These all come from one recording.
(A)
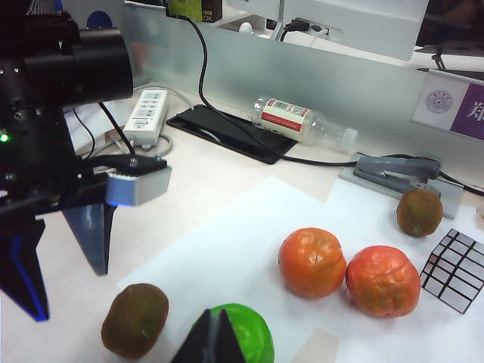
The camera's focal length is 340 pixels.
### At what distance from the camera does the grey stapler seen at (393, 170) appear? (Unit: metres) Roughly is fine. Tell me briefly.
Estimated at 0.55 meters.

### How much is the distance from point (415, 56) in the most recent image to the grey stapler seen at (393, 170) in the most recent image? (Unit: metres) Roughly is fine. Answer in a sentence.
I'd say 0.46 meters.

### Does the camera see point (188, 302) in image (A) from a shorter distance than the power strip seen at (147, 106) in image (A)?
yes

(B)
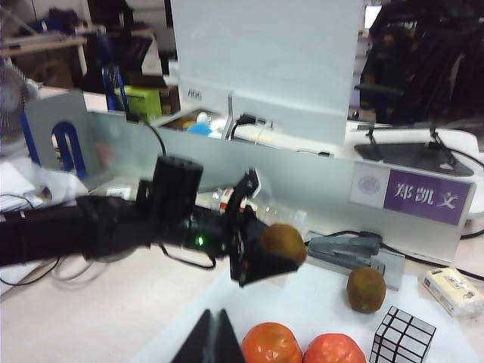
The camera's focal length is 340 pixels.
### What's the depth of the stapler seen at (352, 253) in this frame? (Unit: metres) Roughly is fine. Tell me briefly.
0.60 meters or so.

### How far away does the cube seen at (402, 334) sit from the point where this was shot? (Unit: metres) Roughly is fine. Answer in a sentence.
The camera is 0.43 meters from the cube seen at (402, 334).

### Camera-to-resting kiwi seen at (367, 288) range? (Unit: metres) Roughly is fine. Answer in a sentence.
It's about 0.51 meters away.

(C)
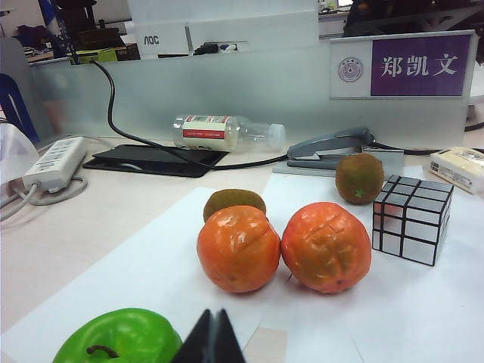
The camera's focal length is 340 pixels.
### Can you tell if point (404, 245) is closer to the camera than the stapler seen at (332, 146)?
yes

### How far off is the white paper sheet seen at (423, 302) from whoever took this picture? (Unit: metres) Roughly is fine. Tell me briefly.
Looks like 0.28 meters.

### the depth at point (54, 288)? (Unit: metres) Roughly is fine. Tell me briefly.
Roughly 0.36 meters.

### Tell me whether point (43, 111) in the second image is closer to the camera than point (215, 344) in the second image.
no

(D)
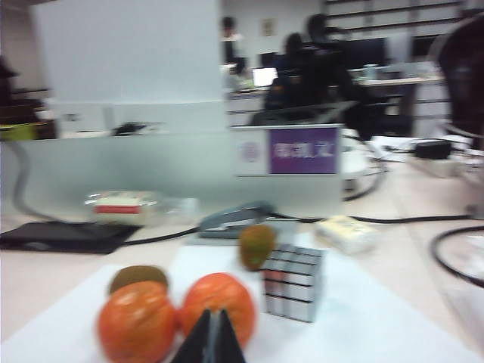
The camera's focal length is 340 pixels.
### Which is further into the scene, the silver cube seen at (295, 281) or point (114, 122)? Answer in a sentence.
That would be point (114, 122).

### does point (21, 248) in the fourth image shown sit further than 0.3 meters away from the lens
yes

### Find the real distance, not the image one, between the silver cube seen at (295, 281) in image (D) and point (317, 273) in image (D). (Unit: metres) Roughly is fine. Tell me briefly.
About 0.03 meters, straight-line.

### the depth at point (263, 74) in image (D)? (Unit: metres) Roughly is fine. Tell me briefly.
4.16 meters from the camera.

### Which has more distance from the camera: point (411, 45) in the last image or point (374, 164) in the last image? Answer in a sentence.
Point (411, 45) in the last image is farther.

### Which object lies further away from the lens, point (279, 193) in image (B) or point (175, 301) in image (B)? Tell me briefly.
Point (279, 193) in image (B).

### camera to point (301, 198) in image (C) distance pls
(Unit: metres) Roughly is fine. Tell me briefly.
Somewhere near 0.45 meters.

